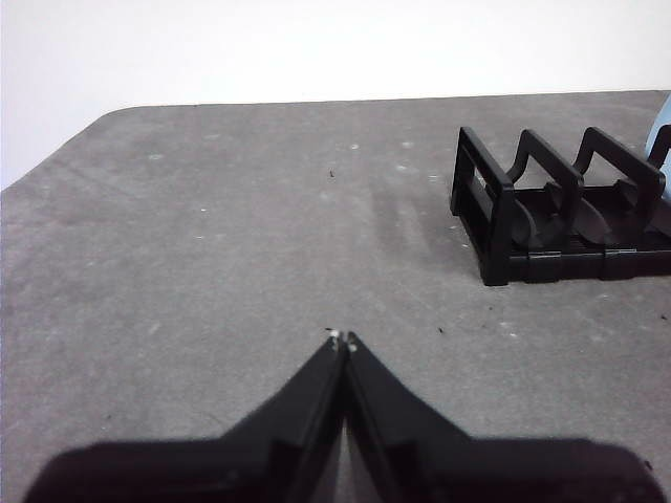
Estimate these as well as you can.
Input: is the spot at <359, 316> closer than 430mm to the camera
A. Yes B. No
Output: A.
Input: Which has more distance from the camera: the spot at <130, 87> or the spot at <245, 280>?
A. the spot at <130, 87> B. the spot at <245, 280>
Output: A.
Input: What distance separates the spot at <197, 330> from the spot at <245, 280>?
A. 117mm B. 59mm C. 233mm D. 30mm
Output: B.
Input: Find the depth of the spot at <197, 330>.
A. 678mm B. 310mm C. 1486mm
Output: B.
